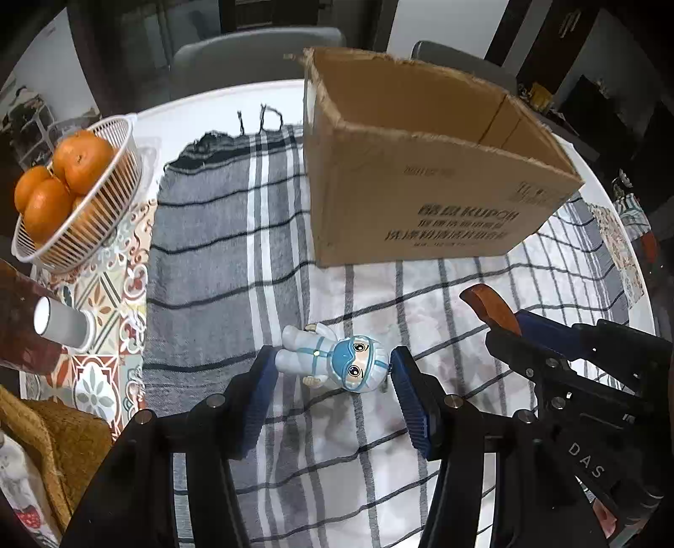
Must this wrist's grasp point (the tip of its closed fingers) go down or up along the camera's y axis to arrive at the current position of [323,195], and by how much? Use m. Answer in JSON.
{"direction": "up", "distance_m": 0.089}

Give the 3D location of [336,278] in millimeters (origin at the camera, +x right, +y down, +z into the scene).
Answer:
(2, -8, 237)

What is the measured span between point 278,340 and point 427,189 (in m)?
0.162

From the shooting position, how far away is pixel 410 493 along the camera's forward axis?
170 millimetres

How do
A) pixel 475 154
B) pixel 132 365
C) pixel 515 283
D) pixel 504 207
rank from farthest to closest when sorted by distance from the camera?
pixel 515 283 > pixel 132 365 > pixel 504 207 > pixel 475 154

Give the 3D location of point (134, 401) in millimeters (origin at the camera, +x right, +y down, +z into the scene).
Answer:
(-190, 109, 174)

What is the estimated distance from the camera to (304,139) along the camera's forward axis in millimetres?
253

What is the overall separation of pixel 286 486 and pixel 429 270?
0.794 feet

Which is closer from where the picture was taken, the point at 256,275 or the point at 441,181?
the point at 441,181

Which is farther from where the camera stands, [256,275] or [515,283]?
[515,283]

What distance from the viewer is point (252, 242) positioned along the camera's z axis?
0.242m

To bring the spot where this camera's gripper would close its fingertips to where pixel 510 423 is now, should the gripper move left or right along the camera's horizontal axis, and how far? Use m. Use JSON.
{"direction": "right", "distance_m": 0.058}

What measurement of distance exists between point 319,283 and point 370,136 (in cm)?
14.7

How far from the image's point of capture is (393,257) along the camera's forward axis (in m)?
0.236

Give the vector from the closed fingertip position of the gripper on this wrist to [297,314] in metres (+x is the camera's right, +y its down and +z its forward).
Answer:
(-0.030, -0.012, 0.084)

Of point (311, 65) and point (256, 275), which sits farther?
point (256, 275)

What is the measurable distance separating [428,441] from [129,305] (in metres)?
0.280

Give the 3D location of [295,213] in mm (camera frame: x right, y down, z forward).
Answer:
(-39, -75, 255)

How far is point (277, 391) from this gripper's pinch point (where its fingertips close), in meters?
0.092

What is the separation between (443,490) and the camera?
0.043m

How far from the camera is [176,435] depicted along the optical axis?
0.202ft

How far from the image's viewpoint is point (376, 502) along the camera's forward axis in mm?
166

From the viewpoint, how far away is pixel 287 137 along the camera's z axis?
303 mm

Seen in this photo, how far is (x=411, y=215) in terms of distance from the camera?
0.559 feet

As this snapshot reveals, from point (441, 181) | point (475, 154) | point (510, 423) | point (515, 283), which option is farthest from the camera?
point (515, 283)

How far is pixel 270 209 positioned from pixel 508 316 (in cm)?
23.5
